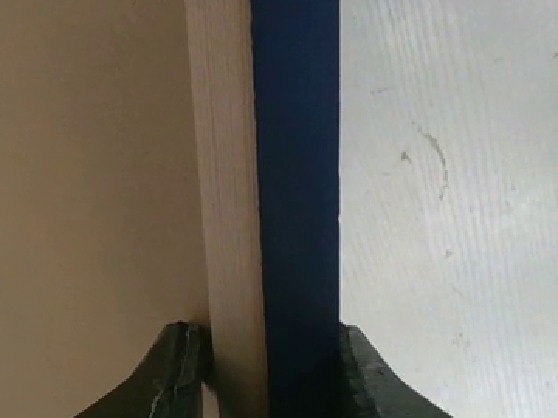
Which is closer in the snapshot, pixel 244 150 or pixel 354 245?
pixel 244 150

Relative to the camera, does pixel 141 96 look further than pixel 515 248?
No

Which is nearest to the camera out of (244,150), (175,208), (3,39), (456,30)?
(244,150)

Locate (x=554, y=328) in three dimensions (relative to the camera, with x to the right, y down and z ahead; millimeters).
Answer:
(157, 69, 378)

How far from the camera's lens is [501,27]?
322 mm

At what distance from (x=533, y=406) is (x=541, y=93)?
0.189 m

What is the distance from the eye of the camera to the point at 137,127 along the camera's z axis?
0.135m

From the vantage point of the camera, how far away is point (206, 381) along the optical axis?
0.122m

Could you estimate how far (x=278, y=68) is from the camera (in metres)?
0.098

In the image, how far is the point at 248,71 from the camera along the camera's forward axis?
9.7 cm

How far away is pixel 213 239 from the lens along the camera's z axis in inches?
4.35

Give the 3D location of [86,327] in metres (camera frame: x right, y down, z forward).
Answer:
(-0.051, 0.031, 0.176)

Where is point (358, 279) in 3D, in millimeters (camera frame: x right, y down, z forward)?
(44, 39, 372)

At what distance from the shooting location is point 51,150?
0.167 metres

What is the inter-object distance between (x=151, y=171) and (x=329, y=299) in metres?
0.047

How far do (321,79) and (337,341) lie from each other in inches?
1.74

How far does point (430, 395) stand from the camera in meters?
0.399

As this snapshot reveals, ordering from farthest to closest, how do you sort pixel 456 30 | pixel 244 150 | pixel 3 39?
pixel 456 30
pixel 3 39
pixel 244 150

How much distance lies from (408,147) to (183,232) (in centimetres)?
23.2

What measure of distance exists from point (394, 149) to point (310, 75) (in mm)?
250

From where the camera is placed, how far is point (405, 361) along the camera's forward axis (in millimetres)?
390

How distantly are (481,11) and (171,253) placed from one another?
9.43 inches
